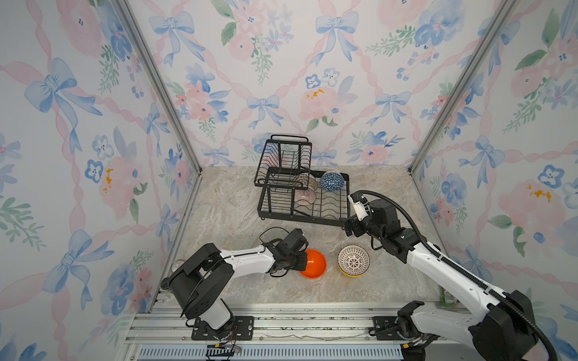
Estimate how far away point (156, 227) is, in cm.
90.0
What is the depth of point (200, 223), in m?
1.009
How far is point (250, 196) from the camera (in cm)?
111.2
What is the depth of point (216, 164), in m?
1.246
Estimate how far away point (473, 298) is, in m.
0.435
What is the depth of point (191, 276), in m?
0.471
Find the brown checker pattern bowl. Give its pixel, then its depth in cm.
(312, 183), 111.2 cm
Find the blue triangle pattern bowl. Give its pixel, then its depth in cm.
(330, 181), 113.3 cm
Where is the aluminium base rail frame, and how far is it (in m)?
(345, 332), 0.750 m
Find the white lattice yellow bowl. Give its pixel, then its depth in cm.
(353, 260), 86.8 cm
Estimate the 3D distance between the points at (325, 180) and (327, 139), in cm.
20.5
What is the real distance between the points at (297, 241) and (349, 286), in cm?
31.3
